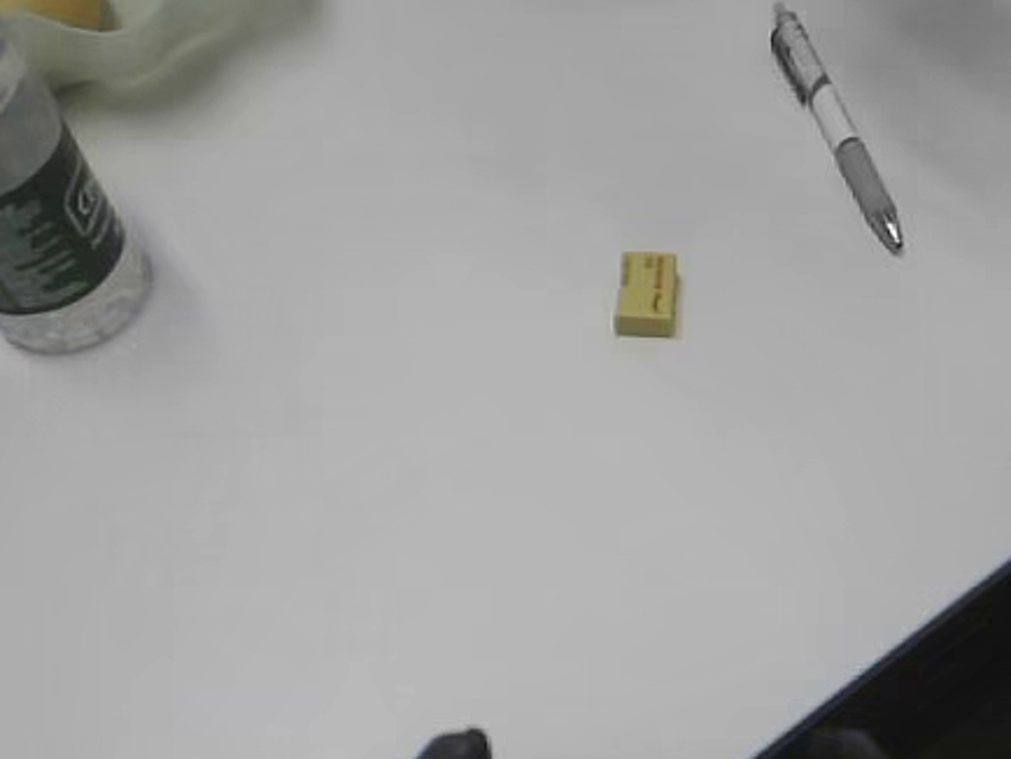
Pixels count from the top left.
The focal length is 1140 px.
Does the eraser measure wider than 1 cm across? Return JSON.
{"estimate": true}
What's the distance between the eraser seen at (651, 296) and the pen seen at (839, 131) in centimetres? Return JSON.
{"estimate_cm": 12.5}
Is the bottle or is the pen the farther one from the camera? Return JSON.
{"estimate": "pen"}
